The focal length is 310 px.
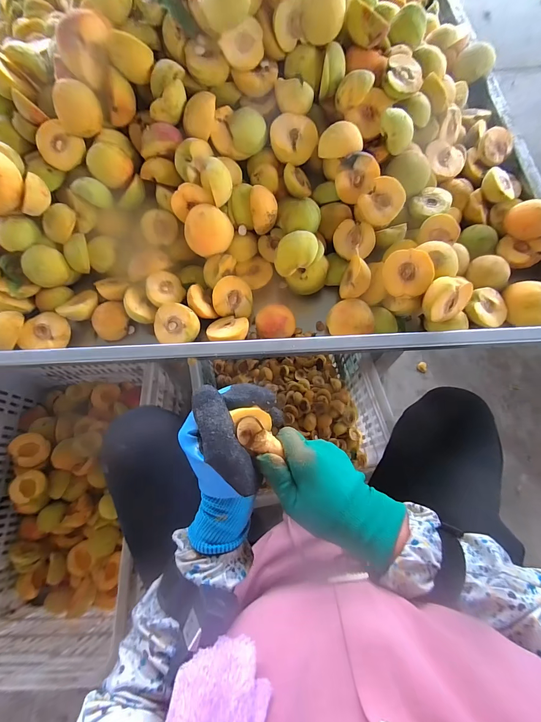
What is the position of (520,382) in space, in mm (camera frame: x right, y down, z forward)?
(677, 58, 847)

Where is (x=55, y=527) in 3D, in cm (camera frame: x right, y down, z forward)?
(-46.1, 35.6, 66.8)

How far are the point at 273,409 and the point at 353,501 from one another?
0.113 meters

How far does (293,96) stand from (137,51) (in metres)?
0.228

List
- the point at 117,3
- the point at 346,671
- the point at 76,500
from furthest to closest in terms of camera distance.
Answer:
the point at 76,500 → the point at 117,3 → the point at 346,671

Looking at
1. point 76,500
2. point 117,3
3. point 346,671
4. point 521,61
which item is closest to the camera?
point 346,671

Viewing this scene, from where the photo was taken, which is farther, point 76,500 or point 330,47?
point 76,500

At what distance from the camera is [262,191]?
0.472m

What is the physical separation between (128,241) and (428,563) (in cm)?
59.3

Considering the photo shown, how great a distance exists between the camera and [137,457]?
1.235 feet

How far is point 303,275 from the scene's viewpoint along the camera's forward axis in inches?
19.00

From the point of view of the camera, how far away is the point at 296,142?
0.481 m

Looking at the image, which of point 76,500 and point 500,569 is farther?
point 76,500

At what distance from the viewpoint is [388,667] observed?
7.38 inches

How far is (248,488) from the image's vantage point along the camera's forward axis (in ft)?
0.937

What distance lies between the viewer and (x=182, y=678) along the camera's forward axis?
0.195 m

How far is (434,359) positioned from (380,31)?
705 millimetres

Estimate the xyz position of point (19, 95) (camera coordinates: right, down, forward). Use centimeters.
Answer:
(-36.5, -38.5, 45.3)

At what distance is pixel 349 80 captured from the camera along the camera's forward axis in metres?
0.459

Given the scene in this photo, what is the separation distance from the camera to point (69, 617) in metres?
0.635

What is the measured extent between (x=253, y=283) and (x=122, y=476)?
1.065 feet

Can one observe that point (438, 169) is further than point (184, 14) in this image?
Yes

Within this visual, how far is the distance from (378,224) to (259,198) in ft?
0.603
